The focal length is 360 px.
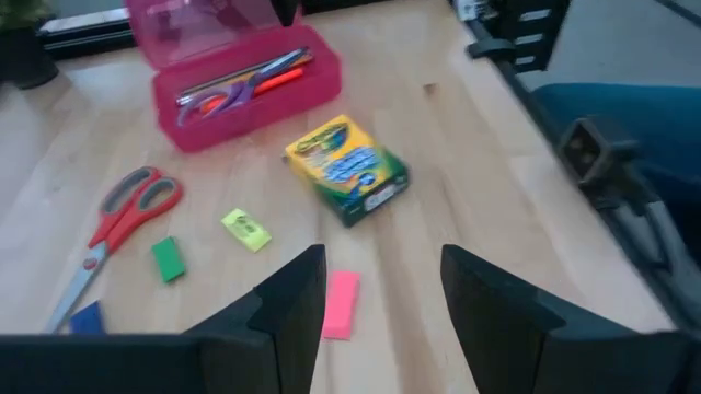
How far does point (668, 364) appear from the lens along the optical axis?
0.124ft

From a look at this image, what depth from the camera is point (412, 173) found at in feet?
1.111

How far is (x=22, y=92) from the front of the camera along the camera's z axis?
1.745 feet

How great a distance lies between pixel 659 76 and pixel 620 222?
1.924 m

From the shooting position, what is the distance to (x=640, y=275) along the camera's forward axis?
0.826ft

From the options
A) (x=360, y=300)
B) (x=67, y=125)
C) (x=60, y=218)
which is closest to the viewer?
(x=360, y=300)

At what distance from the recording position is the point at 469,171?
33.1 centimetres

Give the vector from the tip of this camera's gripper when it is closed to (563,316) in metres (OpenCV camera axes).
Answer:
(0.027, 0.002, -0.047)

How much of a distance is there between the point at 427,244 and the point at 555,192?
0.124 meters

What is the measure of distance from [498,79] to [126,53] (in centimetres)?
57.6

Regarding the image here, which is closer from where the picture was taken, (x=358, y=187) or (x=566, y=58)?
(x=358, y=187)

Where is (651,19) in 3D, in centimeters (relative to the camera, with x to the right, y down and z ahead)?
(163.9, -99.7, 193.3)

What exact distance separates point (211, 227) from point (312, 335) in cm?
27.0

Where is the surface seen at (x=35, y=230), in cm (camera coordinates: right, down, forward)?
(-31.9, 3.0, 35.2)

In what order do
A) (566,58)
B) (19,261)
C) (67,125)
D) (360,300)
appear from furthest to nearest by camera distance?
(566,58)
(67,125)
(19,261)
(360,300)

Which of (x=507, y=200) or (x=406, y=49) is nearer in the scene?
(x=507, y=200)

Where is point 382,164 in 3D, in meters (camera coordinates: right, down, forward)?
(0.026, -0.031, 0.313)

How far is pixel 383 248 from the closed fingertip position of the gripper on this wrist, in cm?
18.3

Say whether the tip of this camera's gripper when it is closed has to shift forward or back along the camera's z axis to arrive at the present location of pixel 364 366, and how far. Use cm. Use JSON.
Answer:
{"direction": "forward", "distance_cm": 12.8}

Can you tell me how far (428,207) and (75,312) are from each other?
308 millimetres

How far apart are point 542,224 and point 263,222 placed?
0.239 m

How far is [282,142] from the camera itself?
1.277ft

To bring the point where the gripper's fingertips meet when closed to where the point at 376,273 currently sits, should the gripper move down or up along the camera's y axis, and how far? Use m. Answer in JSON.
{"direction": "down", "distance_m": 0.038}

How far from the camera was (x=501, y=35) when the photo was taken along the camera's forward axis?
25.07 inches

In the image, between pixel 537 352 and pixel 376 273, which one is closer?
pixel 537 352

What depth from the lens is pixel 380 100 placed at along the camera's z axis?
1.361 ft

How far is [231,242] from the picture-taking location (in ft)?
1.028
